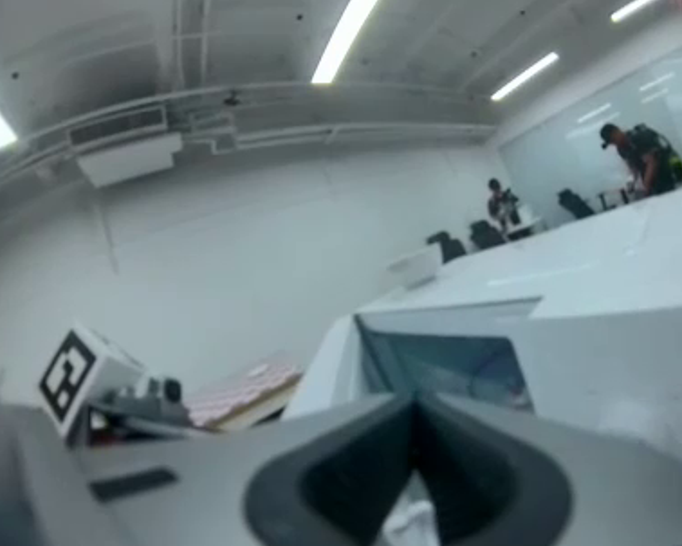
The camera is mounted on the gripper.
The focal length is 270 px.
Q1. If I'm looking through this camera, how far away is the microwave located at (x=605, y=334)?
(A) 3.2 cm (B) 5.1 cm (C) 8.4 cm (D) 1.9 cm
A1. C

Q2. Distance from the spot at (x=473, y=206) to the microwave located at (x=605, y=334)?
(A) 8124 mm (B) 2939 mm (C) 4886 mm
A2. C

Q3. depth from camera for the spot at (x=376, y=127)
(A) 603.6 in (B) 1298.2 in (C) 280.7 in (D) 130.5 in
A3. D

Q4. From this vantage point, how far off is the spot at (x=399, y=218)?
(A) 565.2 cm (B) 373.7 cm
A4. B

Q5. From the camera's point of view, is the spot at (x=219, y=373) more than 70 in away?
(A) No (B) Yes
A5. B

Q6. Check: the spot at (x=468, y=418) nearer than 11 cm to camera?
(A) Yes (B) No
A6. A

